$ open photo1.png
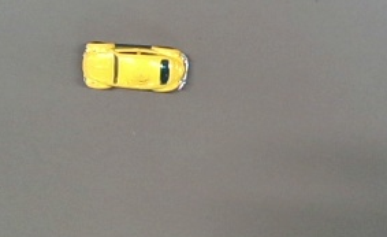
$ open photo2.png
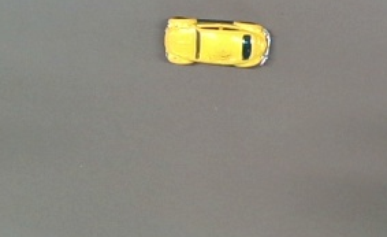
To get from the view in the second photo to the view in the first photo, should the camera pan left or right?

right

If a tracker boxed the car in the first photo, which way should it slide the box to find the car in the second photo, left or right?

right

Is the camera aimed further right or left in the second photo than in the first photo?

left

